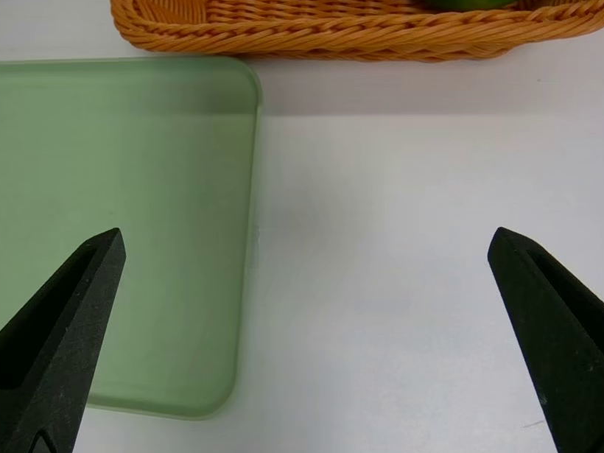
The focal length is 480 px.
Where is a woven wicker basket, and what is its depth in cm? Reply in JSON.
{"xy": [369, 28], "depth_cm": 26.7}
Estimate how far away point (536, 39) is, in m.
0.26
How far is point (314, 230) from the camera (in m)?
0.35
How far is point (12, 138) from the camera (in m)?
0.40
